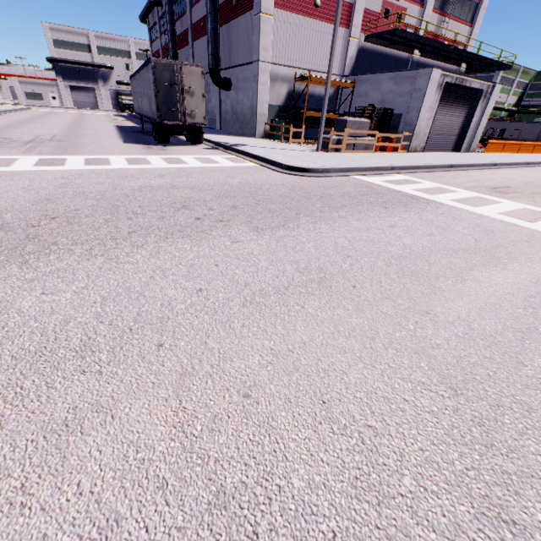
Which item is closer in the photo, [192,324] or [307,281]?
[192,324]

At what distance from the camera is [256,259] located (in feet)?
13.9

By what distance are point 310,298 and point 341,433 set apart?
65.5 inches

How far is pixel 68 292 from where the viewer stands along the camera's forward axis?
320cm

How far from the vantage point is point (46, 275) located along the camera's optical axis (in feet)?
11.4

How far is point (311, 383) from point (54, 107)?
8375 centimetres

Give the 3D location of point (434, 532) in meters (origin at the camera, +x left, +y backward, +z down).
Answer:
(-0.93, -1.53, 1.48)

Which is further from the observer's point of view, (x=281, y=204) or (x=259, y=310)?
(x=281, y=204)

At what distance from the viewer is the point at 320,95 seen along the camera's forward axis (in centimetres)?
2264

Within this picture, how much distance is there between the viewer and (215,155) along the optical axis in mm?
13773

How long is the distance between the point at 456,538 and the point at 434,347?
161 centimetres

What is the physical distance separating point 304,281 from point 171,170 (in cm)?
815

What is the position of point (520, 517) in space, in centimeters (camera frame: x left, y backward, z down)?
(-149, -161, 148)

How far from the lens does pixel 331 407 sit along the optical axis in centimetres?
215

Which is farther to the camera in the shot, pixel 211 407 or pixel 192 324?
pixel 192 324

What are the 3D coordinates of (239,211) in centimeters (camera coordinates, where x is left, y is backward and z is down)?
(71, -621, -135)

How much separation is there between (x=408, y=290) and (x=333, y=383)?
209 centimetres

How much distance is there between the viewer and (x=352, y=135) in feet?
53.9

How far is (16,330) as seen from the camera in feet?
8.63

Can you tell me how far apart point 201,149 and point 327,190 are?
9934mm

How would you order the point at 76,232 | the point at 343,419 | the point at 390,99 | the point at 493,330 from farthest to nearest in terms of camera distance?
the point at 390,99 > the point at 76,232 > the point at 493,330 > the point at 343,419

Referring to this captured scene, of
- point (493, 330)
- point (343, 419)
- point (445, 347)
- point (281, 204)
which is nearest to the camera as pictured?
point (343, 419)

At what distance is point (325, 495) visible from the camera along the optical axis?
1.64 m
